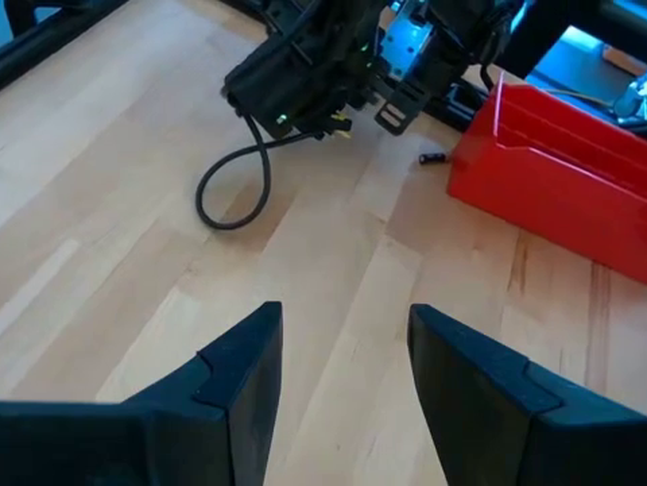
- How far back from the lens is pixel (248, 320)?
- Approx. 94 millimeters.
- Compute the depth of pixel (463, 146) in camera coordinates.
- Approx. 503 millimeters.
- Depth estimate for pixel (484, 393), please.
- Approx. 69 millimeters.
